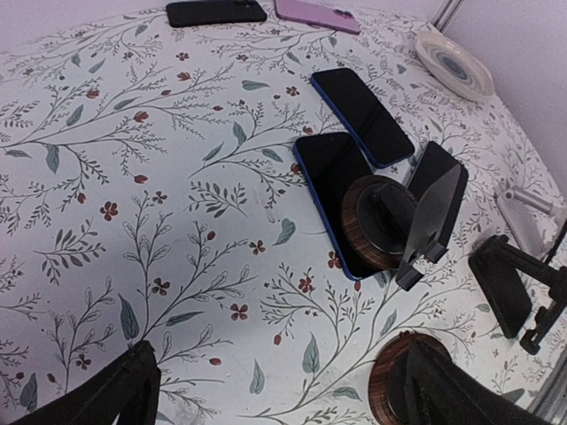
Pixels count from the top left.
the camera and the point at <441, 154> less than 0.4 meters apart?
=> yep
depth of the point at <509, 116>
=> 48 centimeters
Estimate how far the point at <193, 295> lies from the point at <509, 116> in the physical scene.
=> 65 centimeters
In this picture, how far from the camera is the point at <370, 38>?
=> 45 centimeters
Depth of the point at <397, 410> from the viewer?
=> 20 centimeters
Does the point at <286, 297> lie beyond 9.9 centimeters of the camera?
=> yep
